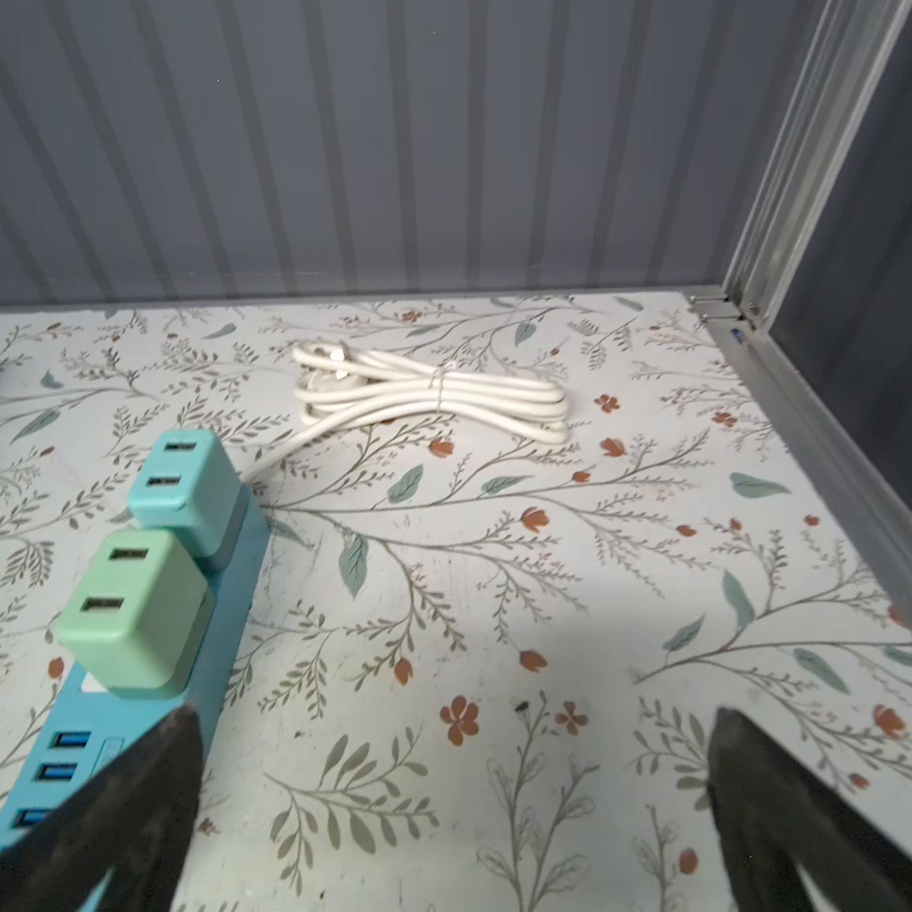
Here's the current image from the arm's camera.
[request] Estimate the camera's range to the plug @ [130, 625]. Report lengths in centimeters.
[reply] ~16.2 centimeters
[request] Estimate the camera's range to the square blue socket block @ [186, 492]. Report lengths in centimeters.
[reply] ~19.7 centimeters
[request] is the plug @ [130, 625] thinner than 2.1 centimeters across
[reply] no
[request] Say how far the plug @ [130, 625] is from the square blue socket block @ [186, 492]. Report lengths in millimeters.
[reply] ~51 millimeters
